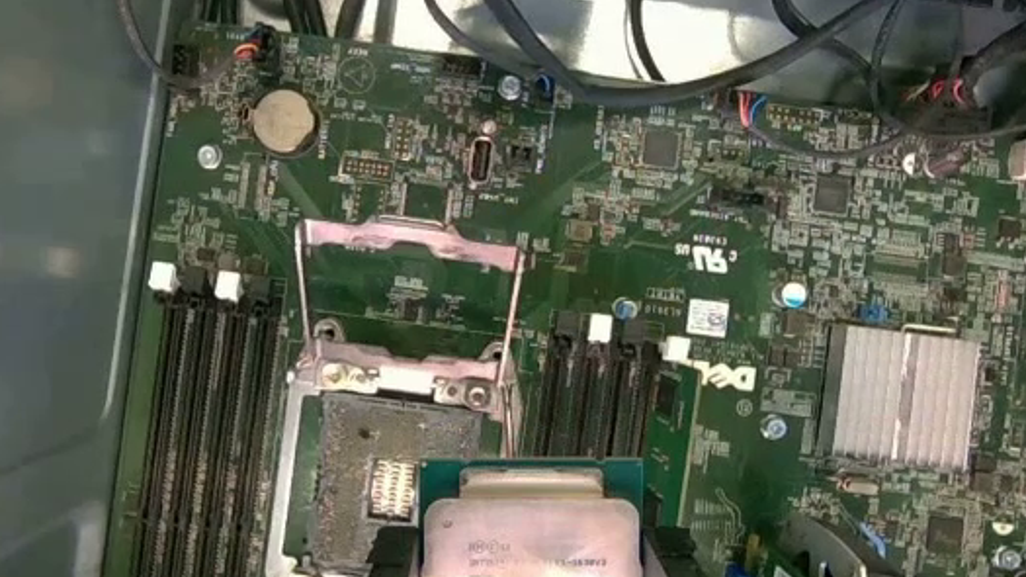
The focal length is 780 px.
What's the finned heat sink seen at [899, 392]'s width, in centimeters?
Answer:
~4.8 cm.
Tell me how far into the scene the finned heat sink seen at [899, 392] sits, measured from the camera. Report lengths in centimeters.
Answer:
~24.4 cm.
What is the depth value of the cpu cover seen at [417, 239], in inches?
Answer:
~9.9 in.
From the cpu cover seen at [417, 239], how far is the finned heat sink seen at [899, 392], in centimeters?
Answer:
~16.1 cm.
